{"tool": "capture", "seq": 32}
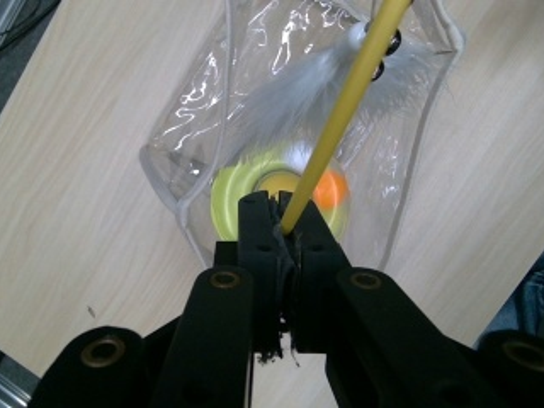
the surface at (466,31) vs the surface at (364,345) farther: surface at (466,31)
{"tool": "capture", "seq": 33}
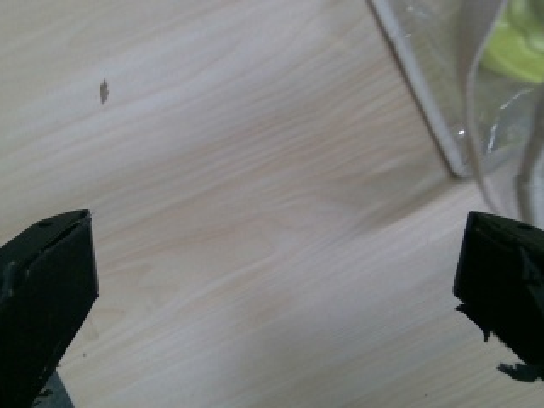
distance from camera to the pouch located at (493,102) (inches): 11
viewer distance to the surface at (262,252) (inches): 10
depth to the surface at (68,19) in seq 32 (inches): 16
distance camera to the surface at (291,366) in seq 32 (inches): 17
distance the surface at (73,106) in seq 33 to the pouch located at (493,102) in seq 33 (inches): 12
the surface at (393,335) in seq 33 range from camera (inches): 11
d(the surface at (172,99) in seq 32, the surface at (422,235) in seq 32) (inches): 12
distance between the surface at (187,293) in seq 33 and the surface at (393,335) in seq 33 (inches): 6
